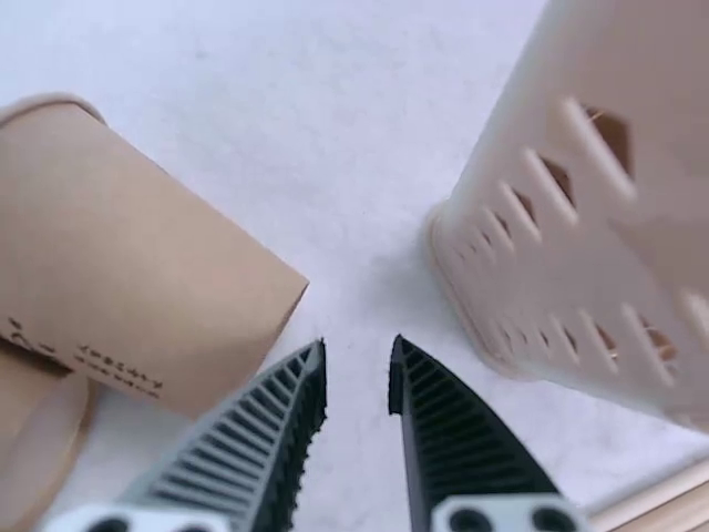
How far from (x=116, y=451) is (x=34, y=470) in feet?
0.101

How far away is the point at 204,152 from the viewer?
183mm

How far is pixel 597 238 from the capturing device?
0.259 feet

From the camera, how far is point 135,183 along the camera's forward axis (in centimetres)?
13.0

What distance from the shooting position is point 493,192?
4.15 inches

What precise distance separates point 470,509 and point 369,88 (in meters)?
0.145

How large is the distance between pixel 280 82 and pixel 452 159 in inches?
2.69

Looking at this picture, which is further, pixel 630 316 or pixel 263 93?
pixel 263 93

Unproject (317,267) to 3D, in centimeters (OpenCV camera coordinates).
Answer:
(-0.9, 0.3, 17.9)

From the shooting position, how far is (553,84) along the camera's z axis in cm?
7.0

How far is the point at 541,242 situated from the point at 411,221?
85 millimetres

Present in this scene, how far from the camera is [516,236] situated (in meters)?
0.106

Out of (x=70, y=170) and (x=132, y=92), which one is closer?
(x=70, y=170)

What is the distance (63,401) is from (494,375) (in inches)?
5.43

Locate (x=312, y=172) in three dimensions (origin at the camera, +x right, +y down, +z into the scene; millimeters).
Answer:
(-11, -32, 182)

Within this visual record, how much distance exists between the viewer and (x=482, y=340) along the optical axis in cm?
17.0

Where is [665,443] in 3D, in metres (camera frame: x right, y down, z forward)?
(0.110, 0.063, 0.172)

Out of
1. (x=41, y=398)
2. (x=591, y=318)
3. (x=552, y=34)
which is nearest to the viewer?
(x=552, y=34)

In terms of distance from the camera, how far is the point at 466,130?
18.1 cm

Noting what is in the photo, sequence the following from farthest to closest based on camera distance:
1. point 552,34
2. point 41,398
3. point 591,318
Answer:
1. point 41,398
2. point 591,318
3. point 552,34

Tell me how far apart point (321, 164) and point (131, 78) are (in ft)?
0.252

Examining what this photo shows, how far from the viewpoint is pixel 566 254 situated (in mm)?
90

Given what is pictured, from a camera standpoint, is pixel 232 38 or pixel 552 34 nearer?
pixel 552 34
